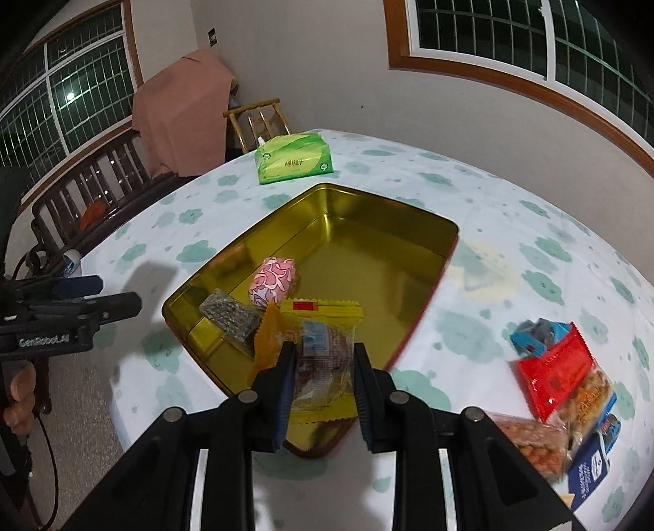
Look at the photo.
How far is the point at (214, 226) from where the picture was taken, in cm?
34.6 centimeters

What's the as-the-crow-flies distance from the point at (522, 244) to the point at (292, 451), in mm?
351 millimeters

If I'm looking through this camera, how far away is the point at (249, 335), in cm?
17.4 centimeters

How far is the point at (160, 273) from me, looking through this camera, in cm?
29.1 centimeters

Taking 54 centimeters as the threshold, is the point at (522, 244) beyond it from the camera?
no

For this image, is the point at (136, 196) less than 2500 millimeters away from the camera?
yes

